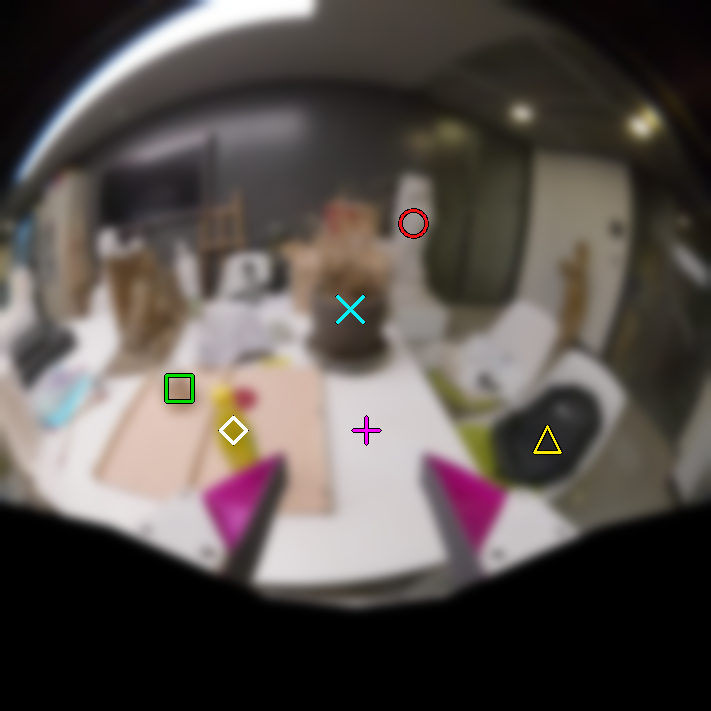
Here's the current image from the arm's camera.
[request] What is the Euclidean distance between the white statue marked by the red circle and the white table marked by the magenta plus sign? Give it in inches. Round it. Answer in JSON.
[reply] {"value_in": 86}
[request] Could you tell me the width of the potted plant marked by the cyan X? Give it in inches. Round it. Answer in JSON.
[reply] {"value_in": 8}
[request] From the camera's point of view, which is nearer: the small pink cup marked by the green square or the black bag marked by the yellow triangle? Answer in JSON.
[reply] {"value": "small pink cup"}
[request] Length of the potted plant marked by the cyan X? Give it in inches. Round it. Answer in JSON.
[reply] {"value_in": 13}
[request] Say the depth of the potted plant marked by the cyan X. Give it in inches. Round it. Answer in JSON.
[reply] {"value_in": 29}
